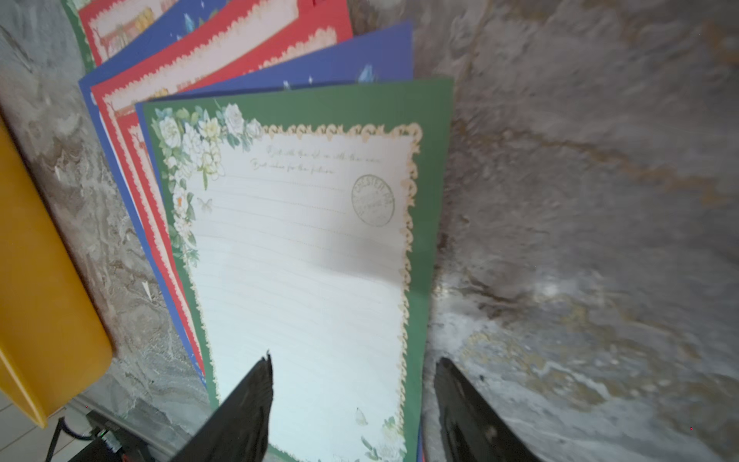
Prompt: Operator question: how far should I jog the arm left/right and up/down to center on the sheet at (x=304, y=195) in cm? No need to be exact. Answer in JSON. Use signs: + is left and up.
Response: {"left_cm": 3, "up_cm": 5}

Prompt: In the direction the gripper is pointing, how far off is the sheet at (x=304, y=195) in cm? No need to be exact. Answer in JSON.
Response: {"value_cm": 5}

